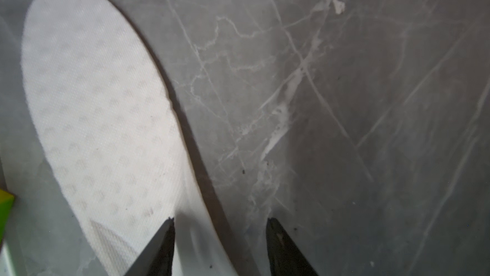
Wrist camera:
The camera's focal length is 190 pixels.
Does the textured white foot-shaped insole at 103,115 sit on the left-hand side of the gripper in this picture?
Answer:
yep
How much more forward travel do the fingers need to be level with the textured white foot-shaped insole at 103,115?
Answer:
about 2.7 centimetres
